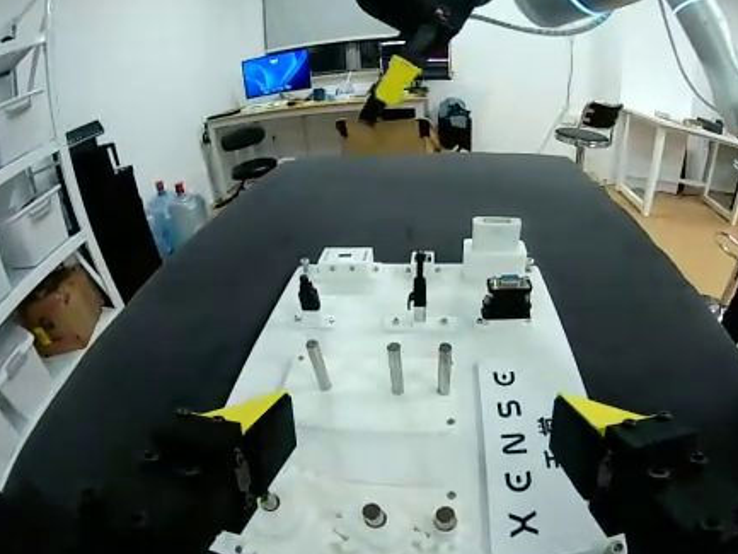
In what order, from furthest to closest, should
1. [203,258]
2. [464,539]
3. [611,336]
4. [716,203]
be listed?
[716,203] → [203,258] → [611,336] → [464,539]

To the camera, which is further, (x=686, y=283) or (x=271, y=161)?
(x=271, y=161)

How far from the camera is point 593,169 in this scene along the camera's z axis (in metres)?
2.477

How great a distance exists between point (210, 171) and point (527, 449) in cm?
287.7

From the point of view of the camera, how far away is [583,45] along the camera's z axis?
7.040 ft

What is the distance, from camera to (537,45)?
228.1 cm

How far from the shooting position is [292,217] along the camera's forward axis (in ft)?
1.739

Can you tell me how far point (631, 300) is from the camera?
28.0cm

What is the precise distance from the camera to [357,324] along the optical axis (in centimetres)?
29.9

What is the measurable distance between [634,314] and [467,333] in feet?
0.544

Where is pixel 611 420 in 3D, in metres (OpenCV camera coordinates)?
(0.062, 0.039, 0.073)

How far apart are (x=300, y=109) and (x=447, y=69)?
1249 millimetres

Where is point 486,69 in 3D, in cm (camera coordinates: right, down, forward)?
(92.9, -174.2, 251.6)

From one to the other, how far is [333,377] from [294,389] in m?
0.030

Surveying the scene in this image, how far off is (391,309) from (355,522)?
0.187 metres

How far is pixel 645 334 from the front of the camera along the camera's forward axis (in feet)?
0.788

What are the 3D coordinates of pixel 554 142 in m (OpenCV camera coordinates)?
(1.594, -1.187, 2.676)

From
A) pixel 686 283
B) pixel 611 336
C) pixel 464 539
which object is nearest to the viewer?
pixel 464 539

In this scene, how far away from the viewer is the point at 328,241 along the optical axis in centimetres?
45.1

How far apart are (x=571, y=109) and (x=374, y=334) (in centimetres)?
315.6

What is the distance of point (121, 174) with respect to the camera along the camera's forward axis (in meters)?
1.374

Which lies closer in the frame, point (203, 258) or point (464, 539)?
point (464, 539)
